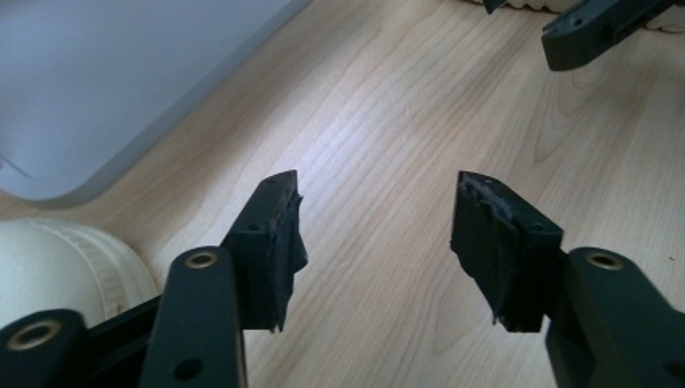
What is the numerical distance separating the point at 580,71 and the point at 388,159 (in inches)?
6.62

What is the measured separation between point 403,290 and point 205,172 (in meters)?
0.112

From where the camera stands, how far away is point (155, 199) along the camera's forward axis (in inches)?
6.45

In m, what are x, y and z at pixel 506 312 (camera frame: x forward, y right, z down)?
(0.078, 0.037, 0.027)

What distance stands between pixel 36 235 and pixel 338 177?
0.399 feet

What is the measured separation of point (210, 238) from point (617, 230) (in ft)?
0.732

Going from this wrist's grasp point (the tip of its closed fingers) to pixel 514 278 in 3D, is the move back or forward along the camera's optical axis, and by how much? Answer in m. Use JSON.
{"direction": "back", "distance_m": 0.037}

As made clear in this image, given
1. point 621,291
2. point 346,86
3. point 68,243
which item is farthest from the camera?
point 346,86

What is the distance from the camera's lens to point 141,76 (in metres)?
0.178

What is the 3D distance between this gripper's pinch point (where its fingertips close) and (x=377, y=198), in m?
0.072

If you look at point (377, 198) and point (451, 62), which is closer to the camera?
point (377, 198)

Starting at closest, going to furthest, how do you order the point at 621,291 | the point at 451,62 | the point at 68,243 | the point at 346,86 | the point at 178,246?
the point at 621,291 → the point at 68,243 → the point at 178,246 → the point at 346,86 → the point at 451,62

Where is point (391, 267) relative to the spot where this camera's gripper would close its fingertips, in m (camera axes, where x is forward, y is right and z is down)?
(0.059, 0.014, 0.034)

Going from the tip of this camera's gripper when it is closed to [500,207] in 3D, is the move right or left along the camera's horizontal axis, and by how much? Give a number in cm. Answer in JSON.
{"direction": "right", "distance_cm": 2.7}

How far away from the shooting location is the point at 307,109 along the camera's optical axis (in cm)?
19.7

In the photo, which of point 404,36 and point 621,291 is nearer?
point 621,291

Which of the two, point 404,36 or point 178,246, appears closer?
point 178,246

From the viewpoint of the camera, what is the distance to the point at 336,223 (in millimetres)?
174

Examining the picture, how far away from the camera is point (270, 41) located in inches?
8.30

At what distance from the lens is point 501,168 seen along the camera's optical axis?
203 millimetres

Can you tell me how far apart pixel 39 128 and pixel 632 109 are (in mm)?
350

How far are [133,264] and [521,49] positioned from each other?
0.878ft

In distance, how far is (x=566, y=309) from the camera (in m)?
0.070

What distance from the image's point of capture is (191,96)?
0.597ft

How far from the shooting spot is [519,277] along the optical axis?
74 mm

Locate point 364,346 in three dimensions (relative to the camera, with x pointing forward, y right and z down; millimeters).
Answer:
(154, 9, 67)

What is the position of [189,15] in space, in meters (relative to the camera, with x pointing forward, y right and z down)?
(0.198, -0.087, -0.101)
